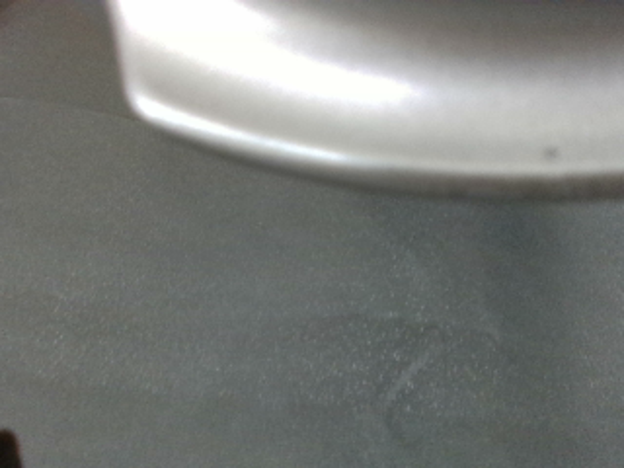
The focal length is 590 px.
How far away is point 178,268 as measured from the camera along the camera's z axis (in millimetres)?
294

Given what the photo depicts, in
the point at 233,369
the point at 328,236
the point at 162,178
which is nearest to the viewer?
the point at 233,369

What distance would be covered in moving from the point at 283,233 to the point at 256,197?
0.030 meters

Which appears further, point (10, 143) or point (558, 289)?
point (10, 143)

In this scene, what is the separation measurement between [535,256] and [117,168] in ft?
0.752

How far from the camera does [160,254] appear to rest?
300 mm

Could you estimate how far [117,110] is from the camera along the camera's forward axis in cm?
37.1

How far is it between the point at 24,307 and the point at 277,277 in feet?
0.390

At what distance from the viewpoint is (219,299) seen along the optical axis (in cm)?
28.1

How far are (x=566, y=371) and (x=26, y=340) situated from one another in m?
0.237

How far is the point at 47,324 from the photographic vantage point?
10.82 inches

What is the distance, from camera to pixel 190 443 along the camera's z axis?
0.239 meters

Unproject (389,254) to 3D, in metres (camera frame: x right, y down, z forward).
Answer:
(0.033, 0.011, 0.292)

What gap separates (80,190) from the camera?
12.92 inches

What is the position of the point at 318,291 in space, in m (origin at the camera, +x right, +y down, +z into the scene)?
(-0.002, 0.028, 0.281)

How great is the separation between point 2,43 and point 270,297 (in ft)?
0.972

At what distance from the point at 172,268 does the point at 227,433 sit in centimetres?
9.1

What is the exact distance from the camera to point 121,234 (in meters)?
0.309

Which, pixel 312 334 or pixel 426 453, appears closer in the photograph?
pixel 426 453

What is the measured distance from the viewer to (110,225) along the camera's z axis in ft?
1.025

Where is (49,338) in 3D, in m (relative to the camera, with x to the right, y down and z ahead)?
(-0.123, 0.047, 0.270)

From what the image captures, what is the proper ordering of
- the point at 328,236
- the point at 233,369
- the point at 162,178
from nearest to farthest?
1. the point at 233,369
2. the point at 328,236
3. the point at 162,178

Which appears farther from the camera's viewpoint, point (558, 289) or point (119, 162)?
point (119, 162)
